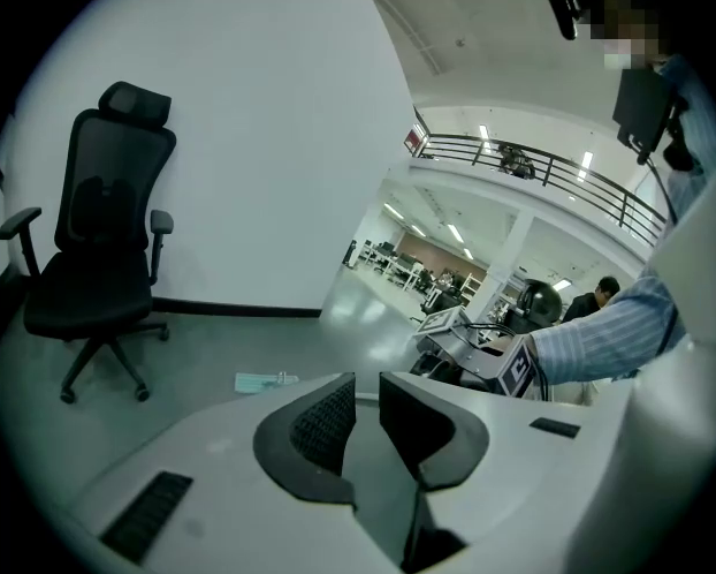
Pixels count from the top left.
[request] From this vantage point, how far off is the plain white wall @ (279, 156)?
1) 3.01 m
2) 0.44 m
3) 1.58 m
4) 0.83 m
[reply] 4)
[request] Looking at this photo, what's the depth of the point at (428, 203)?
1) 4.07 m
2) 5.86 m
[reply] 1)
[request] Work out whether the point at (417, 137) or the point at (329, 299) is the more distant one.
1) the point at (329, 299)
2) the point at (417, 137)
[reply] 2)
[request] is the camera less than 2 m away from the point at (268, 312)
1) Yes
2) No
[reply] 1)
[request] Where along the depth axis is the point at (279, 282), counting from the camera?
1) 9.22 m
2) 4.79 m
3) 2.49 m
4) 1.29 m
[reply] 4)
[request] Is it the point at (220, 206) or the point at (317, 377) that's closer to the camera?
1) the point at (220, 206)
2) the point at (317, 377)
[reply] 1)
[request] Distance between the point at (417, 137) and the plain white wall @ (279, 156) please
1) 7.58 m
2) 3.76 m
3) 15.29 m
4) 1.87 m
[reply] 2)
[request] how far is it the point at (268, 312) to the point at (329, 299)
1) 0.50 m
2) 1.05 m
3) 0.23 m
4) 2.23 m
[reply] 2)
